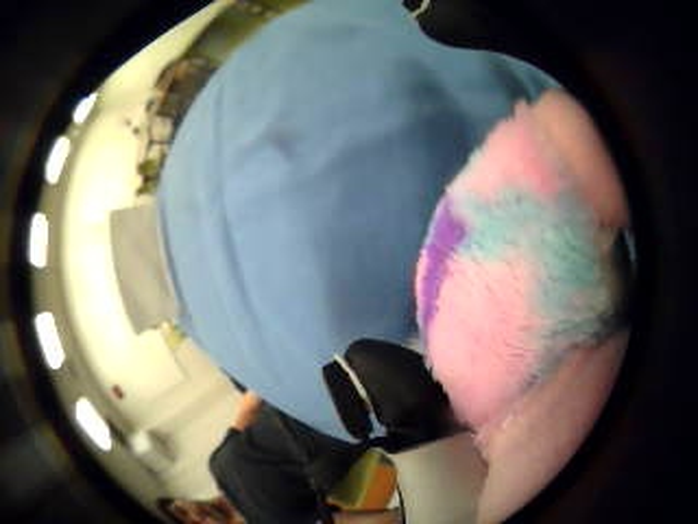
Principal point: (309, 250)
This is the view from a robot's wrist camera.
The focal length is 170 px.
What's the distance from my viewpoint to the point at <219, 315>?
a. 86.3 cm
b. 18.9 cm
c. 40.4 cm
b
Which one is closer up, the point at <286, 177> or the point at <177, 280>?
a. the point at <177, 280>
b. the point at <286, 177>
b
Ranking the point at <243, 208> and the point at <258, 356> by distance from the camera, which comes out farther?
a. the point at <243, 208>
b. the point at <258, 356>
b
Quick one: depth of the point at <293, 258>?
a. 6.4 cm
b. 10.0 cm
b
